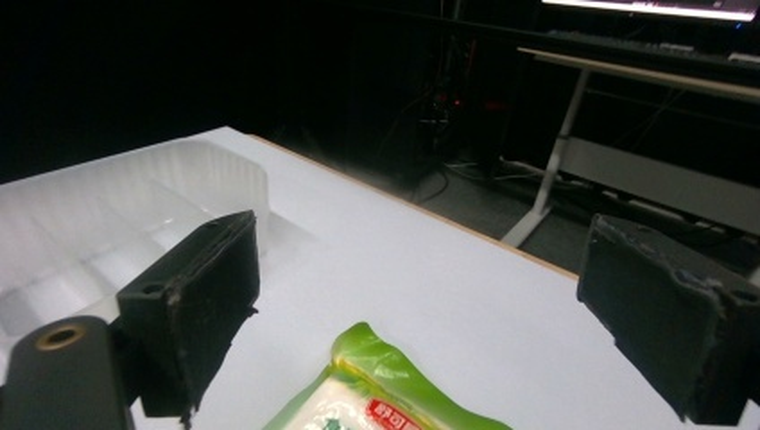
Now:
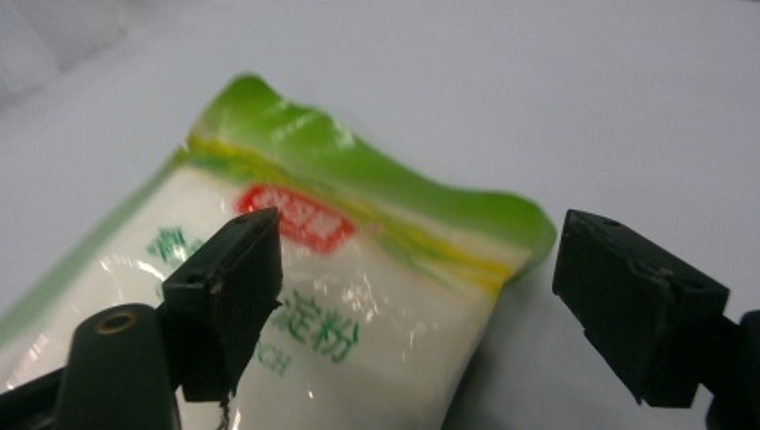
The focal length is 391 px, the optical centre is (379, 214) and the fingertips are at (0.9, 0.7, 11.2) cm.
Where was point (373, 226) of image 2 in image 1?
out of view
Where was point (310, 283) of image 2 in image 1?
out of view
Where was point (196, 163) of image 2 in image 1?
[338, 379]
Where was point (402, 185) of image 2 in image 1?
[443, 407]
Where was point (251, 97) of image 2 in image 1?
[361, 334]
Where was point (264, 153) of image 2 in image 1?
[371, 375]
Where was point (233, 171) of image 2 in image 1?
[360, 387]
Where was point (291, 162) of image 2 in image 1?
[386, 383]
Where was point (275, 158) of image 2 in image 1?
[378, 380]
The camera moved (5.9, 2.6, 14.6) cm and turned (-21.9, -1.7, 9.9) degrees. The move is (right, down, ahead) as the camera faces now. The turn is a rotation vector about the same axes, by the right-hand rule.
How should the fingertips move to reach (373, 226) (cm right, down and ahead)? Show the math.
Match in image 1: out of view, so can't triangulate
Estimated depth ≈ 12.4 cm
Right of the camera = (x - centre x) × depth / focal length = (373 - 379) × 12.4 / 391 = -0.2 cm
Down from the camera = (y - centre y) × depth / focal length = (226 - 214) × 12.4 / 391 = 0.4 cm
Offset = (right, down, depth) - fingertips = (-0.2, 0.4, 12.4) - (0.9, 0.7, 11.2) = (-1.1, -0.3, 1.2) cm
Between the fingers? maybe
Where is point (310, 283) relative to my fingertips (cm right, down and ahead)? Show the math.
Match in image 1: out of view, so can't triangulate
Estimated depth ≈ 11.0 cm
Right of the camera = (x - centre x) × depth / focal length = (310 - 379) × 11.0 / 391 = -1.9 cm
Down from the camera = (y - centre y) × depth / focal length = (283 - 214) × 11.0 / 391 = 1.9 cm
Offset = (right, down, depth) - fingertips = (-1.9, 1.9, 11.0) - (0.9, 0.7, 11.2) = (-2.8, 1.2, -0.2) cm
Between the fingers? maybe
